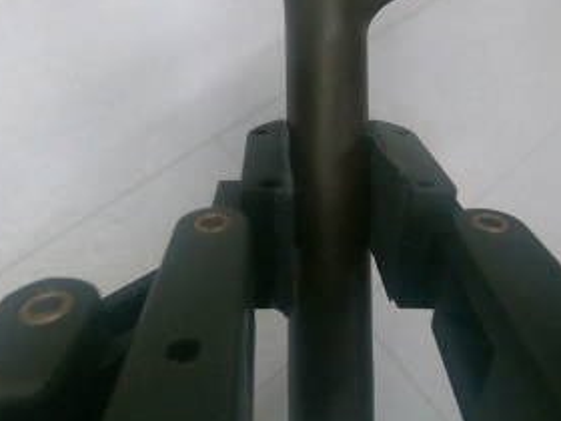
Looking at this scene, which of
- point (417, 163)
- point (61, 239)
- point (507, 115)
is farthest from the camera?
point (507, 115)

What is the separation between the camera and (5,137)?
0.606 feet

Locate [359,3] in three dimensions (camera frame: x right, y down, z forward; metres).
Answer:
(0.017, -0.046, 0.094)

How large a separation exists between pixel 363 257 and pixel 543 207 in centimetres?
13.8

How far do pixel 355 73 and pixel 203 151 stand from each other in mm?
107

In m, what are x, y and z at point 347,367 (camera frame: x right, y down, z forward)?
(0.015, 0.034, 0.095)

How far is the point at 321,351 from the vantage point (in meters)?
0.095

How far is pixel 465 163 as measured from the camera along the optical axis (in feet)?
0.642

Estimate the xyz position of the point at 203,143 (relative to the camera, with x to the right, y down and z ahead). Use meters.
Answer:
(-0.033, -0.029, 0.190)

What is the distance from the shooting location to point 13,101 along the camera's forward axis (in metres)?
0.190

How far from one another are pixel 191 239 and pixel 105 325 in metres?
0.019

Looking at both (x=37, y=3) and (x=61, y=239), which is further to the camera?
(x=37, y=3)

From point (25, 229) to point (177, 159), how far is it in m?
0.065

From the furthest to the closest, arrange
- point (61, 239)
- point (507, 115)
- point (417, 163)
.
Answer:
point (507, 115) > point (61, 239) > point (417, 163)

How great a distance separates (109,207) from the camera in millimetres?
179

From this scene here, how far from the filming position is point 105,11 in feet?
0.682

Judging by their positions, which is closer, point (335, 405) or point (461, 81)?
point (335, 405)

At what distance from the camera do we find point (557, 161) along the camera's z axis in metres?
0.200

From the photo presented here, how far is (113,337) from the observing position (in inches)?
2.74

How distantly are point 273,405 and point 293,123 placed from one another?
0.111m

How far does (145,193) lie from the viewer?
18.1 centimetres

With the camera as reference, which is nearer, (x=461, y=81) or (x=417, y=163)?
(x=417, y=163)

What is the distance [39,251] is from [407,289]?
0.479 feet
